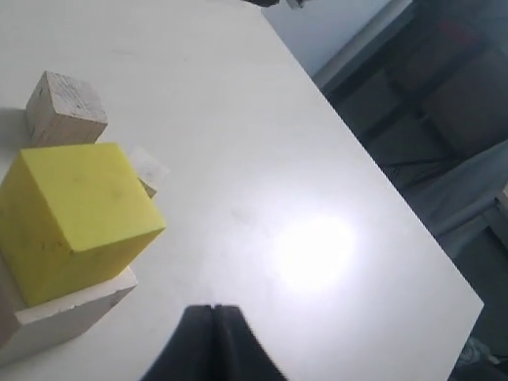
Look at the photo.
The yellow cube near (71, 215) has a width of 83 millimeters.
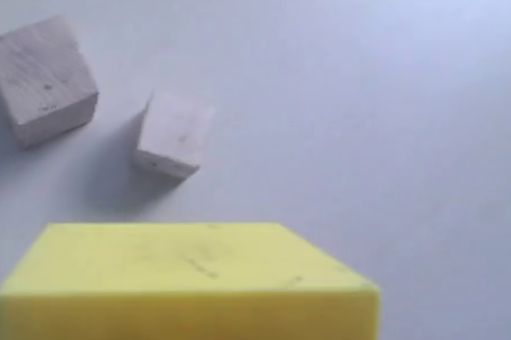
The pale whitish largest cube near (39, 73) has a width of 50 millimeters.
